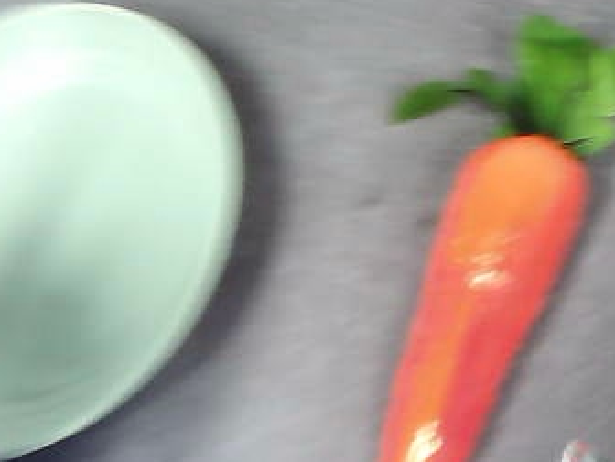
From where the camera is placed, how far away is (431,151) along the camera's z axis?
0.322 metres

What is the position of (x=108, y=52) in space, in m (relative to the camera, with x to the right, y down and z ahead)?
(-0.088, -0.078, 0.372)

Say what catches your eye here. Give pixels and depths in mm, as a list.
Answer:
- carrot (484, 336): 261 mm

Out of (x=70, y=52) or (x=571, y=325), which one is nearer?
(x=571, y=325)

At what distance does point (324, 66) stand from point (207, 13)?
67mm

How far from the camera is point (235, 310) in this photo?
1.043 ft

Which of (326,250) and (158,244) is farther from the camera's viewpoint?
(158,244)

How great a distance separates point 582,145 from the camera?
28.4 cm

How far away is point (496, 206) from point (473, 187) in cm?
1.1

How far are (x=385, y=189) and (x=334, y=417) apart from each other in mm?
90

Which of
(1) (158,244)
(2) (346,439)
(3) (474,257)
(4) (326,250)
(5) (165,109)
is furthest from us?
(5) (165,109)

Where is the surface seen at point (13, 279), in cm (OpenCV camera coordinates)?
(-12.6, 2.1, 35.2)

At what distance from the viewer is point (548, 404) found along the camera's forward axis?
0.895ft

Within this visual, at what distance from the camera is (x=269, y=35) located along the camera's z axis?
0.365 metres

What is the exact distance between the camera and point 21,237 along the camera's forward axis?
14.15 inches

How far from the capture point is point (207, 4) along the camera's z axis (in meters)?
0.383

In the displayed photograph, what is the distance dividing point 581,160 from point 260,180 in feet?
0.401

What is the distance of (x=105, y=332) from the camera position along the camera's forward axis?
32.9 centimetres
